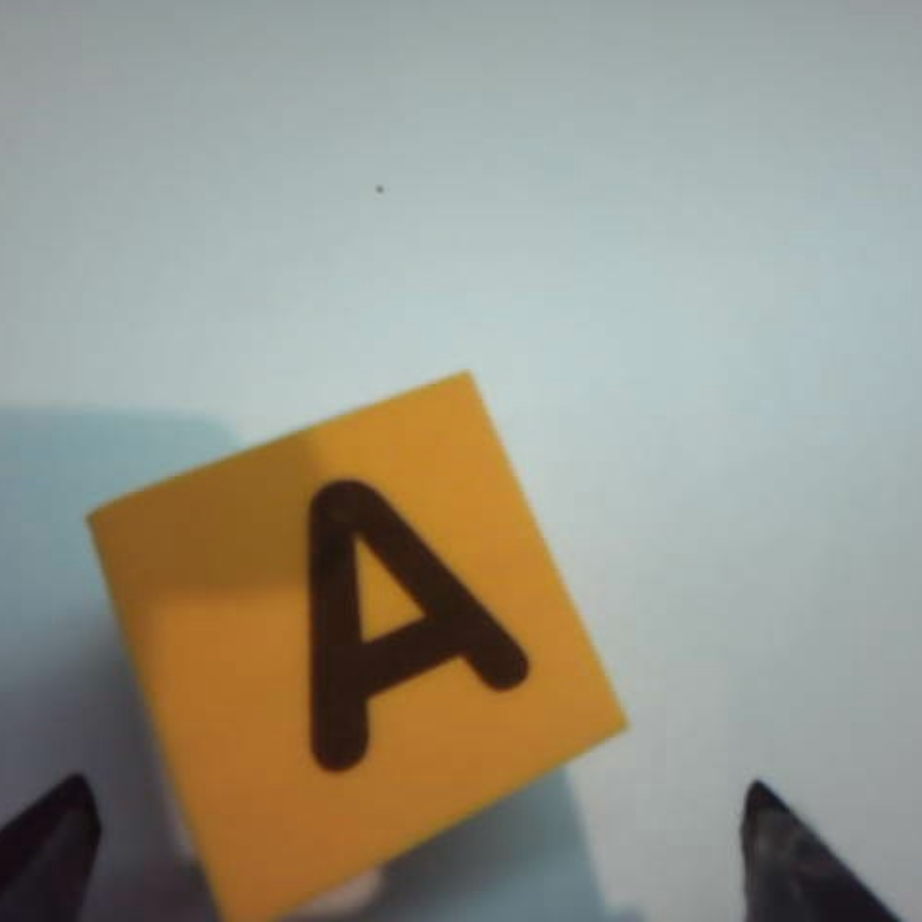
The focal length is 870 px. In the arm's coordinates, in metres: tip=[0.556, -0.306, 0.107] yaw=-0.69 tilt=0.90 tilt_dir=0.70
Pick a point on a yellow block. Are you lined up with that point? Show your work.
Yellow block: at (358, 640)
Going straight down, the gripper lands at: (413, 812)
Error right in the image ≈ -0.008 m
Error up in the image ≈ 0.017 m
Image right, in the arm's axes = (cos(yaw), sin(yaw)) = (cos(-0.69), sin(-0.69)) = (0.771, -0.637)
Image up, in the arm's axes = (-sin(yaw), cos(yaw)) = (0.637, 0.771)
Move = error right * image right + error up * image up = -0.008 * (0.771, -0.637) + 0.017 * (0.637, 0.771) = (0.005, 0.018) m
Target = tip + move = (0.556, -0.306) + (0.005, 0.018) = (0.561, -0.288) m
Distance to move = sqrt(0.005^2 + 0.018^2) = 0.019 m
Lined up (within 0.02 m)? 0.019 < 0.02, so yes
